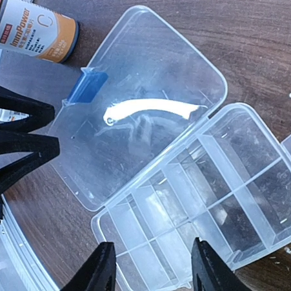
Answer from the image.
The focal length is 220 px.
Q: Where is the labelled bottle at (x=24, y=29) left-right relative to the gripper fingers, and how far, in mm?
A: 115 mm to the left
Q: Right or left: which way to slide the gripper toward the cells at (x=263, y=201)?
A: right
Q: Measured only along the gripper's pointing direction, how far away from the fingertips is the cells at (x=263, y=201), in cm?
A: 0.9 cm
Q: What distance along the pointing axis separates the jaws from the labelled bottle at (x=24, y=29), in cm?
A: 12.0 cm
